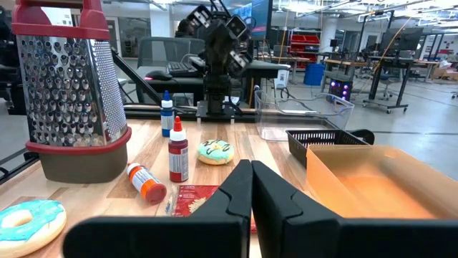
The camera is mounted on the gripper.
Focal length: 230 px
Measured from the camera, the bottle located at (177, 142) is 15.6 inches away.
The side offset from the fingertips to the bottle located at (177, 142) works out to 3.9 inches to the left.
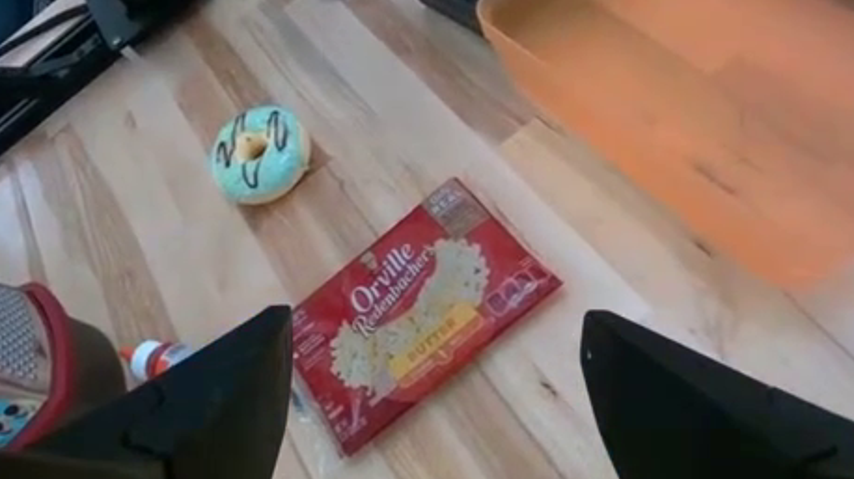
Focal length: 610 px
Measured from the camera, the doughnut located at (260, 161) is 17.9 inches away.
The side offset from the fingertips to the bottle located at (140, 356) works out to 7.0 inches to the left.
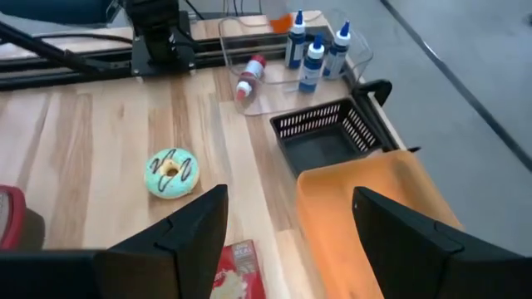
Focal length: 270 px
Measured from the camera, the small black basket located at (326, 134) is 19.7 inches away.
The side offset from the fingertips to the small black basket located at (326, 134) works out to 3.9 inches to the right.
